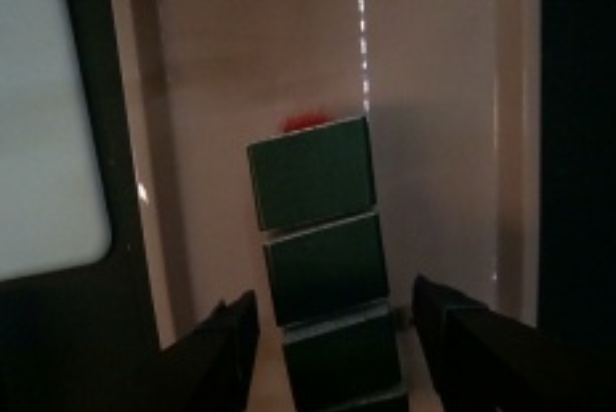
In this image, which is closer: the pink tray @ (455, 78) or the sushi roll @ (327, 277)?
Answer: That would be the sushi roll.
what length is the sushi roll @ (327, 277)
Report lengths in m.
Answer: 0.039 m end to end.
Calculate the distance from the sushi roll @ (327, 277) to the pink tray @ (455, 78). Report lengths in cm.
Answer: 8.4 cm or so.
